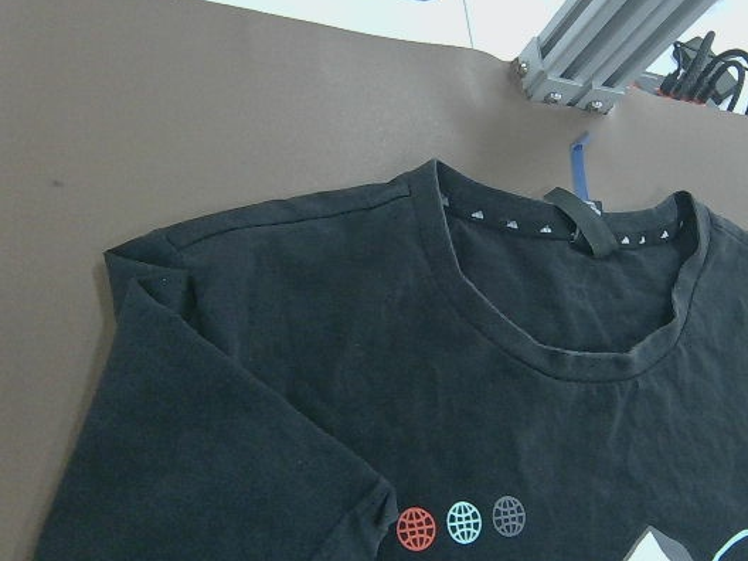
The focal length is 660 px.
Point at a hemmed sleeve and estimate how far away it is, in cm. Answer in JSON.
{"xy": [206, 500], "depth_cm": 25.7}
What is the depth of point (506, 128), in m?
0.40
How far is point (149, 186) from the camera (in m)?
0.30
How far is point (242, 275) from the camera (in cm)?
29.6
